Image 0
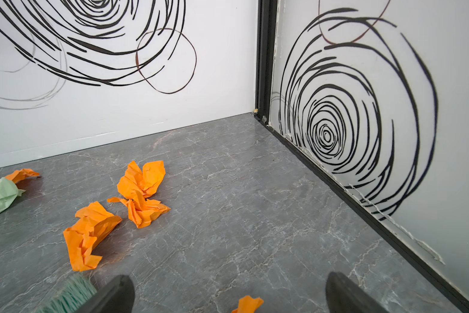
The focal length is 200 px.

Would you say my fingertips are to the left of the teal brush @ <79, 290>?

no

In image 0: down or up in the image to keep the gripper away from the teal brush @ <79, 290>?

up

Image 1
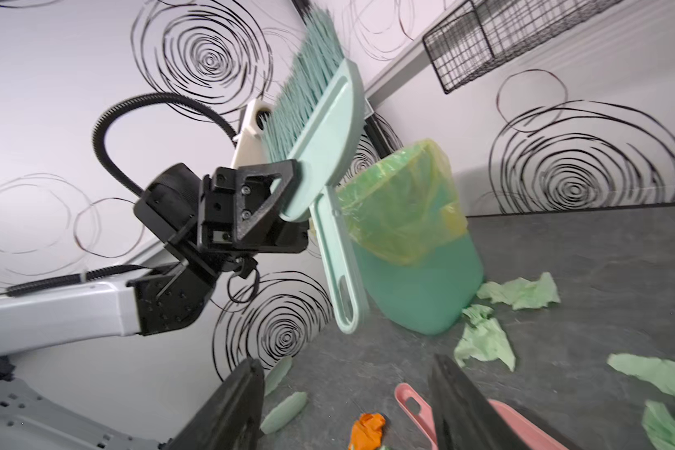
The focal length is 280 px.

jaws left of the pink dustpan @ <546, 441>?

yes

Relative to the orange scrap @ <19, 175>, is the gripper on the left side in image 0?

no

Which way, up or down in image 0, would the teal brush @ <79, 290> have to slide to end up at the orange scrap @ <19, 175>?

up

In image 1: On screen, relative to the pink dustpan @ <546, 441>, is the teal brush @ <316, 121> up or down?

up

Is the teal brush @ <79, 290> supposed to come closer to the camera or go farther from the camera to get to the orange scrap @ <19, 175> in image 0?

farther

